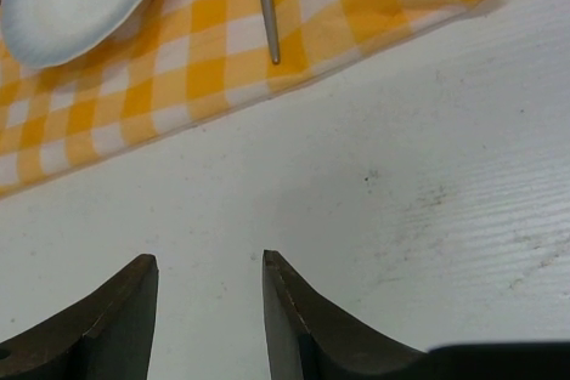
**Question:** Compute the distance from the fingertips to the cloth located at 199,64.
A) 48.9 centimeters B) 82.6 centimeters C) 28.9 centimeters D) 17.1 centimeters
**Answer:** D

